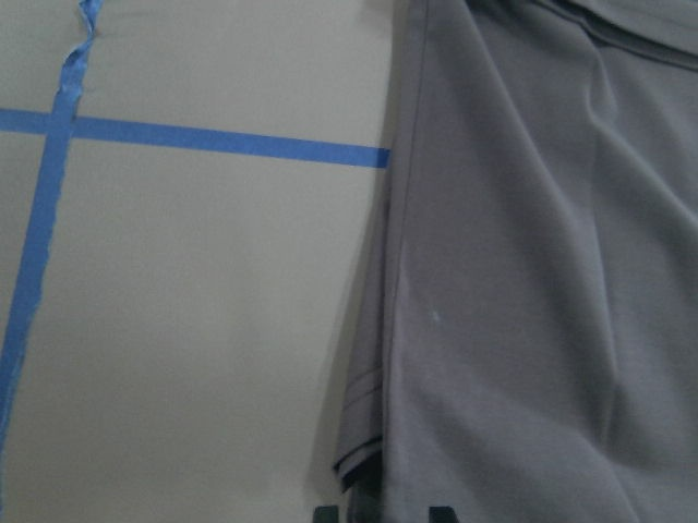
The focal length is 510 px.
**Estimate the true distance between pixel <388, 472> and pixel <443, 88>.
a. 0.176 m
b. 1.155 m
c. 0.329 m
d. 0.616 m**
a

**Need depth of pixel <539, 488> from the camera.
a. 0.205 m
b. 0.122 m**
a

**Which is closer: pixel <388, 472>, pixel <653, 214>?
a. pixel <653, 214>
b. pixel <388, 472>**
b

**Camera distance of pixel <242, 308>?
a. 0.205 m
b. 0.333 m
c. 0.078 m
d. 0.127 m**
a

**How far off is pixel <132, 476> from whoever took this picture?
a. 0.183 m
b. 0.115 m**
a

